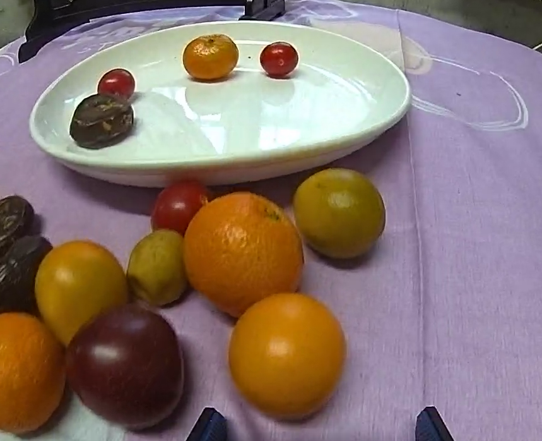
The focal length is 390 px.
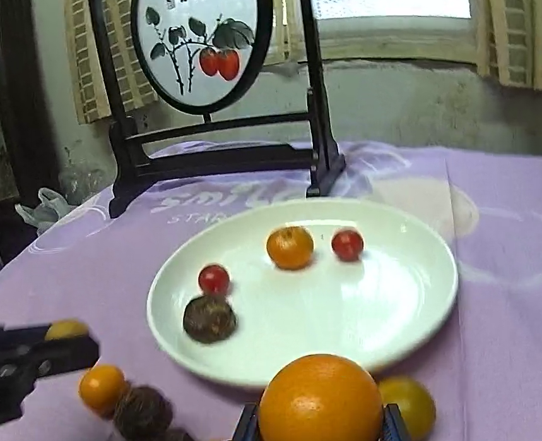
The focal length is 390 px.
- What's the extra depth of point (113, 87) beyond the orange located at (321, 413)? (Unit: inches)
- 20.0 in.
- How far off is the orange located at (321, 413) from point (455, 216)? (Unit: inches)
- 14.1 in.
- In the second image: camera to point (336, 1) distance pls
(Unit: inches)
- 41.1 in.
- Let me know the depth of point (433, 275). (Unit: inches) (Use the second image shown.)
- 11.7 in.
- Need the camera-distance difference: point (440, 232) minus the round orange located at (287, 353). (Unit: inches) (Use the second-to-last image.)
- 3.0 in.
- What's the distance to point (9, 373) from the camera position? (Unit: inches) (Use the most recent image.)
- 4.4 in.
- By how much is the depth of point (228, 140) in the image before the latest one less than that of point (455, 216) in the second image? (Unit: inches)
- 6.3 in.
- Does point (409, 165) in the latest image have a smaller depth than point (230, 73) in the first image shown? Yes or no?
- No.
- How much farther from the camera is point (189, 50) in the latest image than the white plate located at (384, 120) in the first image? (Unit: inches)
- 13.1 in.
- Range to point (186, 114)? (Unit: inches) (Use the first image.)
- 10.2 in.
